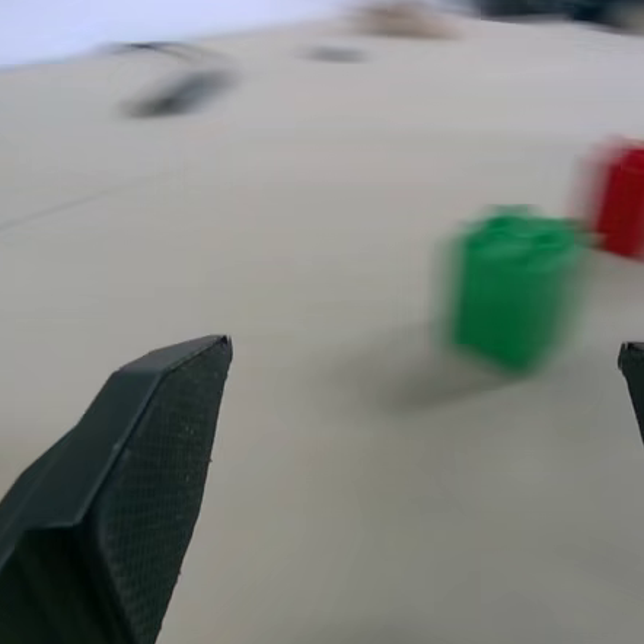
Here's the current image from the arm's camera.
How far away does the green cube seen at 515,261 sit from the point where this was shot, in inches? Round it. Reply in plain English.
The green cube seen at 515,261 is at a depth of 7 in.
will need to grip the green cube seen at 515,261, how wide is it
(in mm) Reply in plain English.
The physical width of the green cube seen at 515,261 comes out to 41 mm.
